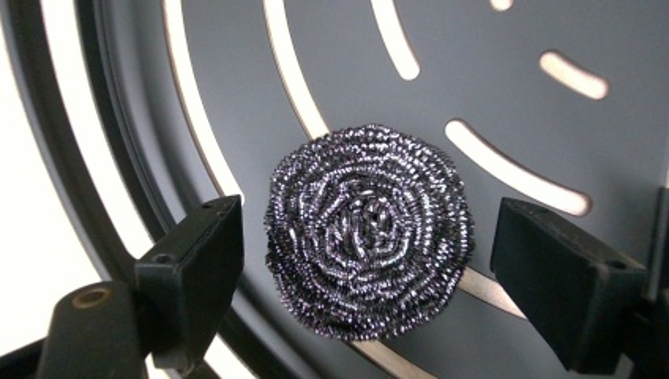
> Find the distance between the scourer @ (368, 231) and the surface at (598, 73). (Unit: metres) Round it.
~0.10 metres
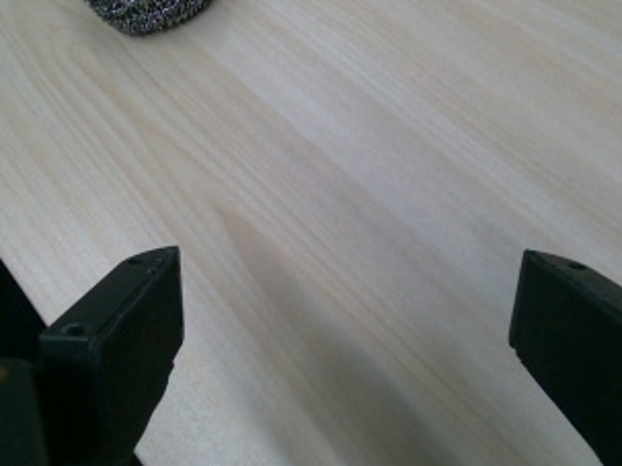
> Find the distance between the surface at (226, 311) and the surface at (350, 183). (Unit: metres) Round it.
~0.06 metres
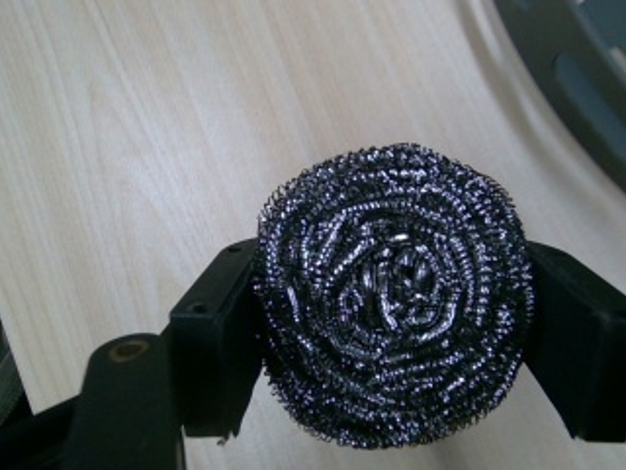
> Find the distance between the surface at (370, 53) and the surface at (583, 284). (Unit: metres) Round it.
~0.13 metres
